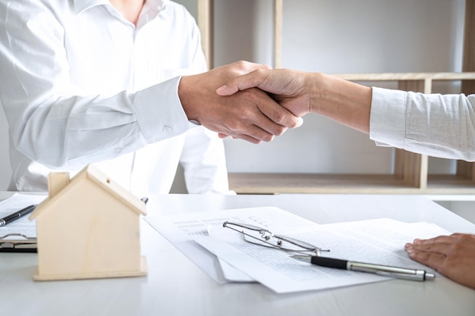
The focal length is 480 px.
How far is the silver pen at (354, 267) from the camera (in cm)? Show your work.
Edge pixels: (293, 258), (435, 277)
Real size across the line of sight: about 19.1 cm
Size in the image = sqrt((435 - 293)^2 + (277 - 258)^2) = 143 px
Depth = focal length * real size / size in the image = 480 * 19.1 / 143 = 64.1 cm
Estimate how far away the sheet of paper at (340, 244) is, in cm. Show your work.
Edge pixels: (199, 244), (445, 230)
Real size across the line of sight: about 36.9 cm
Size in the image = sqrt((445 - 199)^2 + (244 - 230)^2) = 246 px
Depth = focal length * real size / size in the image = 480 * 36.9 / 246 = 72.0 cm
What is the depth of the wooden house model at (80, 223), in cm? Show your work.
Edge pixels: (30, 214), (146, 214)
Real size across the line of sight: about 14.9 cm
Size in the image = 146 - 30 = 116 px
Depth = focal length * real size / size in the image = 480 * 14.9 / 116 = 61.7 cm
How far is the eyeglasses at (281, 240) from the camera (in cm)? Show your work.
Edge pixels: (222, 224), (317, 255)
Real size across the line of sight: about 15.7 cm
Size in the image = sqrt((317 - 222)^2 + (255 - 224)^2) = 100 px
Depth = focal length * real size / size in the image = 480 * 15.7 / 100 = 75.4 cm
